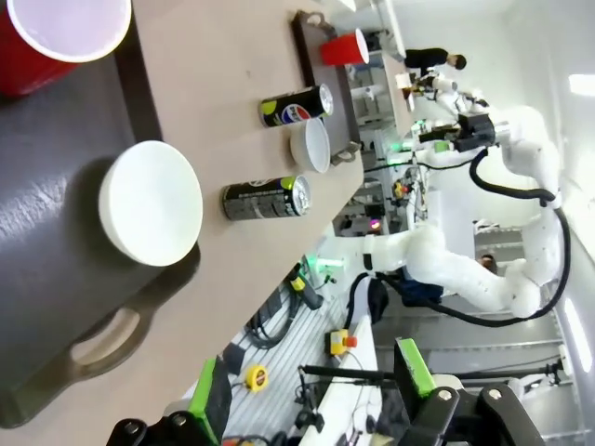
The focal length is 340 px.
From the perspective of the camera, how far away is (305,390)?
0.928m

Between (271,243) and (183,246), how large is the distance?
26.1cm

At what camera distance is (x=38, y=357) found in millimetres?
222

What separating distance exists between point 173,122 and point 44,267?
0.755 ft

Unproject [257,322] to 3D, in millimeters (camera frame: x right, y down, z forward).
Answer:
(-75, 210, 744)

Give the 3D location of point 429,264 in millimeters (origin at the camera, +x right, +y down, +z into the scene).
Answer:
(379, 93, 864)

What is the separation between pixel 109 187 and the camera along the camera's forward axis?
256mm

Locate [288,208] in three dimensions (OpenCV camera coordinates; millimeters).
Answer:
(-2, -26, 410)

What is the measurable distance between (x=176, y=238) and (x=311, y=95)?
12.55 inches

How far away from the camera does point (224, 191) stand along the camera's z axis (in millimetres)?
466

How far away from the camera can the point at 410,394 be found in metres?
0.097

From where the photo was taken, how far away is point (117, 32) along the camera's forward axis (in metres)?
0.181

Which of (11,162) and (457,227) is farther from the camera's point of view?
(457,227)

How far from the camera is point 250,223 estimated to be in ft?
1.712

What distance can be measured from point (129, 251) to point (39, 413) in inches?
7.03

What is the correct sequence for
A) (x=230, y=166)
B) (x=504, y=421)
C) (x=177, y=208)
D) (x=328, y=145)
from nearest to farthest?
(x=504, y=421) → (x=177, y=208) → (x=230, y=166) → (x=328, y=145)

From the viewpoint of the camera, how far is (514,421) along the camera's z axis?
0.066 metres

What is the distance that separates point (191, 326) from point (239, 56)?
16.51 inches

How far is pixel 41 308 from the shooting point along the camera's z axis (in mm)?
232

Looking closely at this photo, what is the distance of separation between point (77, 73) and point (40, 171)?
10.7 cm

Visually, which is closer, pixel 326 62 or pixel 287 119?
pixel 287 119

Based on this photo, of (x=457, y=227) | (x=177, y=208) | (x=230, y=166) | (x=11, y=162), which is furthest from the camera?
(x=457, y=227)

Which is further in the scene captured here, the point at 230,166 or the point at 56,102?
the point at 230,166
